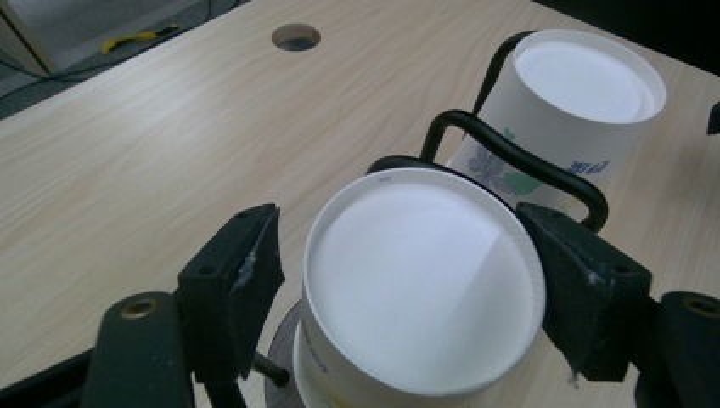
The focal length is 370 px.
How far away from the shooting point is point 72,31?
1371 mm

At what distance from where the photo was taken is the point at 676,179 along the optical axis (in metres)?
0.297

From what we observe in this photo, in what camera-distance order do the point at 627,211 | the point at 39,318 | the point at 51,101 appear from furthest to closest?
the point at 51,101
the point at 627,211
the point at 39,318

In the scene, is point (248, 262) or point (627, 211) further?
point (627, 211)

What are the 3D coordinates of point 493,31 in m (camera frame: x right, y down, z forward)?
(0.145, -0.188, 0.399)

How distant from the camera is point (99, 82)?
0.318m

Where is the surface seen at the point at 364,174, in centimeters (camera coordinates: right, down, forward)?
(0.3, -2.2, 27.7)

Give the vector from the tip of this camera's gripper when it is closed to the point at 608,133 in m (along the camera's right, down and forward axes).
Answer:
(0.072, -0.031, 0.006)

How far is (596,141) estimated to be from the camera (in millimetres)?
123

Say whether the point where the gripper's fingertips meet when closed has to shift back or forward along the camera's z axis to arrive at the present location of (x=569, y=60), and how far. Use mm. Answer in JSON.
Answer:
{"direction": "forward", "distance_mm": 25}

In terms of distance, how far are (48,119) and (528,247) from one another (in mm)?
363

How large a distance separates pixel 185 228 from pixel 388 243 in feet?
0.682

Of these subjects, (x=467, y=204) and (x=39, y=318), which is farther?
(x=39, y=318)

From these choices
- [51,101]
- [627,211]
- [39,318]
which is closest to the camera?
[39,318]

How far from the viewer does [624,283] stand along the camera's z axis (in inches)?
2.48

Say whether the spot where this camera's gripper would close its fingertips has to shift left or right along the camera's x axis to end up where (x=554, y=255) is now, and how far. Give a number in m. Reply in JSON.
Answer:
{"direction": "right", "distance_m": 0.032}

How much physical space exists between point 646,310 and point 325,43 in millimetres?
362

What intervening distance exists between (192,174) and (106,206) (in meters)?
0.059

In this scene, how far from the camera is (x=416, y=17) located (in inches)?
15.89

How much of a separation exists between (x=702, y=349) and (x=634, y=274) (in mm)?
14

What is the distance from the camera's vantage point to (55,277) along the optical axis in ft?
0.723

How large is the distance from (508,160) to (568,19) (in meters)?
0.411

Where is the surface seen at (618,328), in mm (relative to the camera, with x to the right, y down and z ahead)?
(47, 22, 66)

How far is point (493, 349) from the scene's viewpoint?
0.067m

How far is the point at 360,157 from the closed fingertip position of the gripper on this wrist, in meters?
0.179

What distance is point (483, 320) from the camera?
2.73 inches
